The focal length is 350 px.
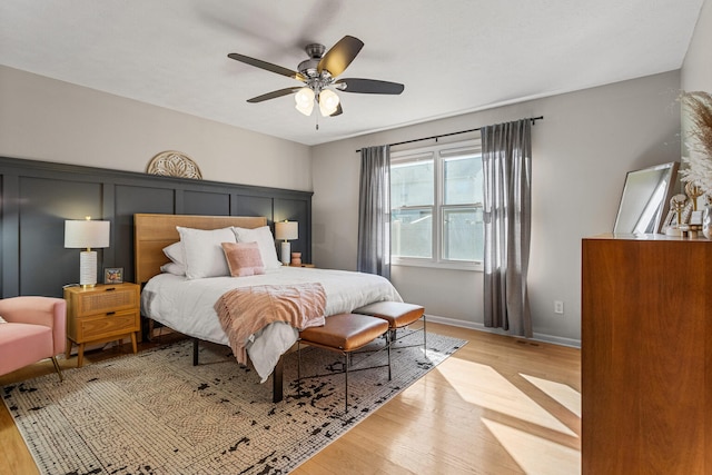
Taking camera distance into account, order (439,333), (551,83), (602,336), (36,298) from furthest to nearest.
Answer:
(439,333) > (551,83) > (36,298) > (602,336)

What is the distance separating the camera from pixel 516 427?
208 centimetres

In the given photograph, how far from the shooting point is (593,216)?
3.35 meters

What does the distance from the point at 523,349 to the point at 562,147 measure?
205cm

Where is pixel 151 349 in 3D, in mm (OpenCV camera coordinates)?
(-1981, 1090, 3367)

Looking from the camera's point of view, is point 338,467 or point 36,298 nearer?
point 338,467

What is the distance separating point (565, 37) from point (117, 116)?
4057 millimetres

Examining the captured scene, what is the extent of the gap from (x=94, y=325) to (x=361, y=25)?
3.23 m

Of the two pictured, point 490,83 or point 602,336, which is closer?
point 602,336

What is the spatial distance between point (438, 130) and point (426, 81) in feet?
3.89

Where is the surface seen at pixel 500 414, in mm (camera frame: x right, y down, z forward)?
(925, 1136, 2229)

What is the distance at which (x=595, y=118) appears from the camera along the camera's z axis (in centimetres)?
331

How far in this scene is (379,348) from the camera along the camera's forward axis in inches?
132

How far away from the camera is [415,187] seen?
459 cm

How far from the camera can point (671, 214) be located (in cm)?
205

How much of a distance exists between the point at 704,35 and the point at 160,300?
4503 mm

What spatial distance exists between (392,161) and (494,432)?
3490 mm

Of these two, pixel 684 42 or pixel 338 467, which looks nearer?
pixel 338 467

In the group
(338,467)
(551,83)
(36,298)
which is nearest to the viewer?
(338,467)

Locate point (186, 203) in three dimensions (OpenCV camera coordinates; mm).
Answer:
(-2013, -409, 4117)

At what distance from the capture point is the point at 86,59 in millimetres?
2793

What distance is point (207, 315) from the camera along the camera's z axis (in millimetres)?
2750

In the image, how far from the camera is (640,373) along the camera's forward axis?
1031 millimetres
